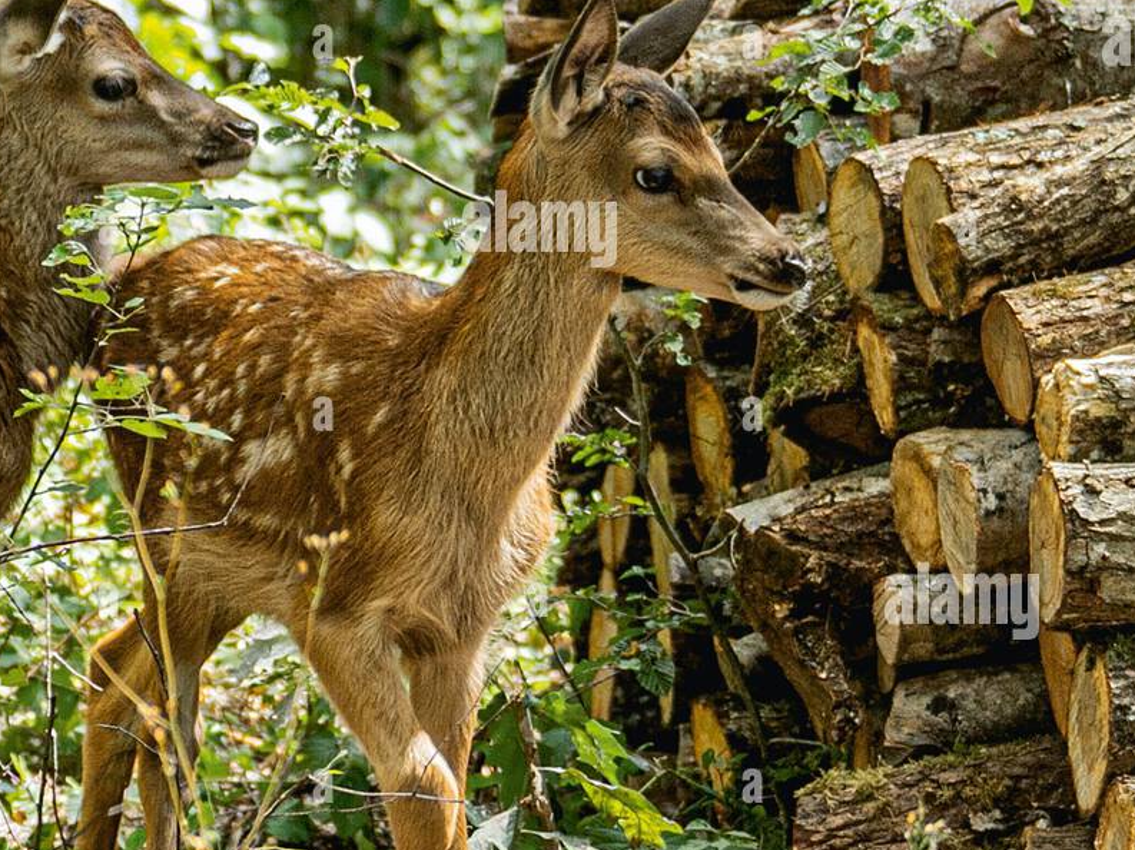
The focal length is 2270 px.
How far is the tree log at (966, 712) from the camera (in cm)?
504.3
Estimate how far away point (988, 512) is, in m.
4.88
